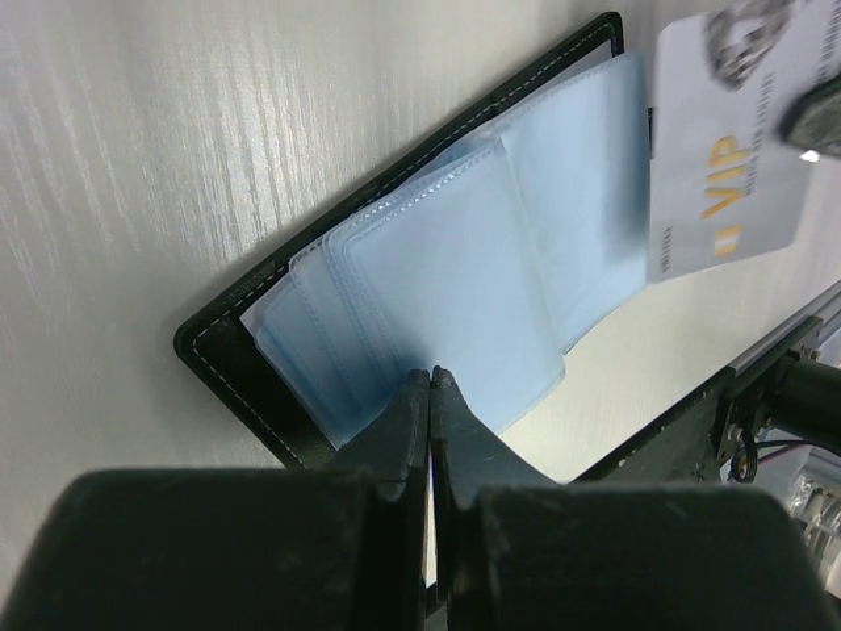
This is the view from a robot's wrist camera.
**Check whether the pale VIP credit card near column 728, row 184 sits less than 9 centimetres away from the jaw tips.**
No.

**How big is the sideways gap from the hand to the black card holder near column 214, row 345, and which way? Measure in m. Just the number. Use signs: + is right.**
-0.047

